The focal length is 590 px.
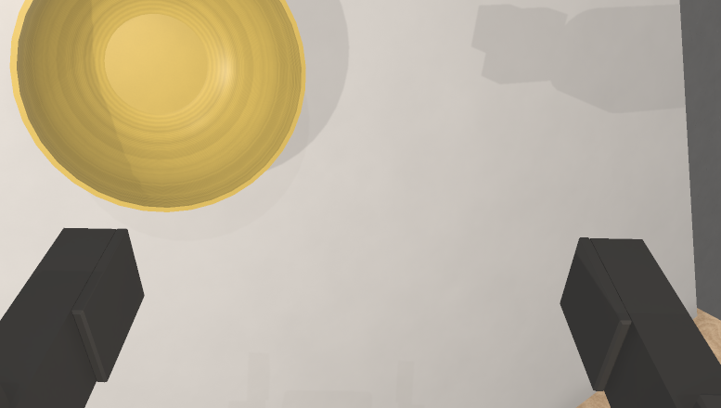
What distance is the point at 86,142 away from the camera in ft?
1.183

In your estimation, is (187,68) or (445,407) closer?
(187,68)

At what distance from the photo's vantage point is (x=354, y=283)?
0.522 metres

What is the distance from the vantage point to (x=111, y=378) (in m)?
0.451

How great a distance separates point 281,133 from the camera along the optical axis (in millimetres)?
382

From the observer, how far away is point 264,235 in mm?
467

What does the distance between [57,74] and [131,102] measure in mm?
50

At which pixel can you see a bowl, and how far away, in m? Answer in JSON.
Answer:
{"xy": [159, 84], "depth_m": 0.390}

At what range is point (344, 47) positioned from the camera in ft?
1.452

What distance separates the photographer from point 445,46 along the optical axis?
48.1cm

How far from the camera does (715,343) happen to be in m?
0.752

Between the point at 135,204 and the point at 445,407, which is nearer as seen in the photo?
the point at 135,204

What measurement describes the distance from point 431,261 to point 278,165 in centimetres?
18.5

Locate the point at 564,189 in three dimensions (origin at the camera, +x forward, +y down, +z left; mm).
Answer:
(599, -15, -207)

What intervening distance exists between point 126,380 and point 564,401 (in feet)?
1.704

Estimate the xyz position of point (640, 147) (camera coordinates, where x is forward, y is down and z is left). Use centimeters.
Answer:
(62.9, -6.0, -29.8)

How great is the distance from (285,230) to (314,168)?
0.055m

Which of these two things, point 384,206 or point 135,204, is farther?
point 384,206
